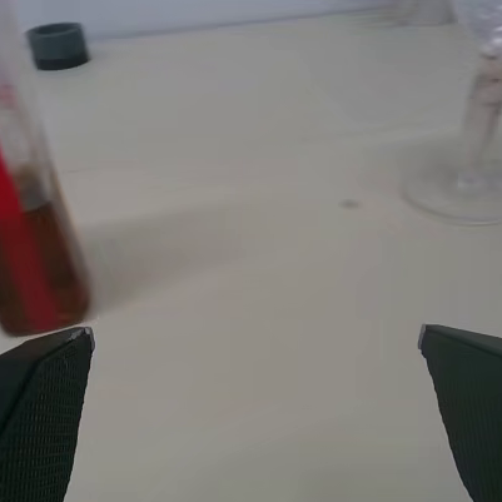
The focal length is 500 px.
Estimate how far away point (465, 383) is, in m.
0.09
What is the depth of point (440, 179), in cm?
30.8
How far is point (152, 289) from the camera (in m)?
0.25
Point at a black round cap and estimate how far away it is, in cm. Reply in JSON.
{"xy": [58, 45], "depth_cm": 53.5}
